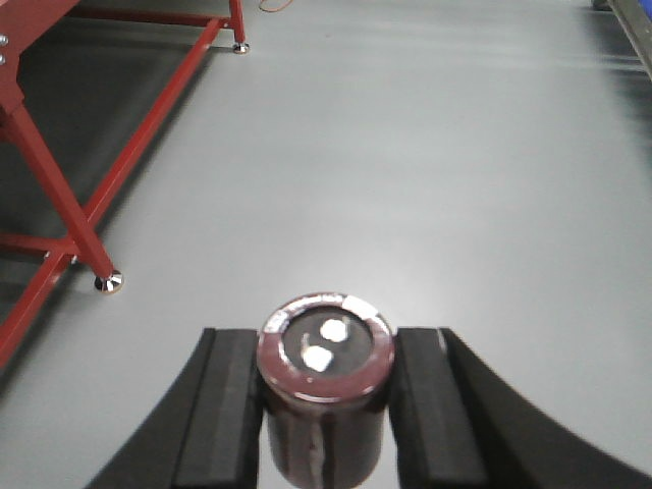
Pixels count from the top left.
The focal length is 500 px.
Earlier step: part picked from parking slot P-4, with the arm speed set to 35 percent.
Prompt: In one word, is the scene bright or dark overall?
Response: Bright

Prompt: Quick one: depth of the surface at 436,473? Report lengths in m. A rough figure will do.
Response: 0.1

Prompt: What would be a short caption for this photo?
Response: Dark gripper above a grey floor beside a red metal frame

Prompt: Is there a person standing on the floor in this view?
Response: No, nobody is visible.

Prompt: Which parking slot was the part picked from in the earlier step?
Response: Slot P-4

